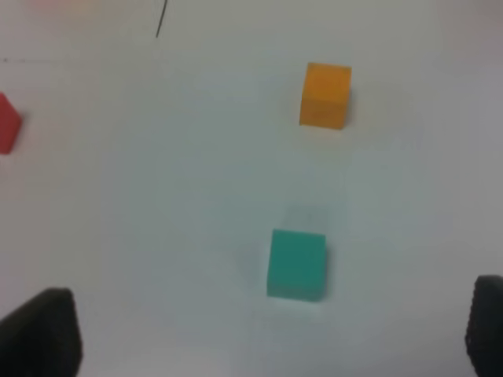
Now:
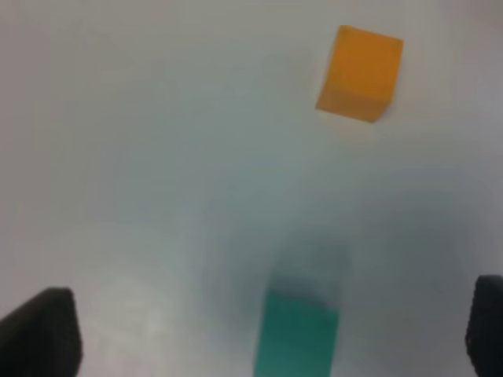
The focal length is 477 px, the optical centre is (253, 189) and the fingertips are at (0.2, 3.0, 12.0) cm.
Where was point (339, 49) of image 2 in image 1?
[309, 76]
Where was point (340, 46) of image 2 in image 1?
[309, 74]
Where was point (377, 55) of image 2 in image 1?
[334, 77]
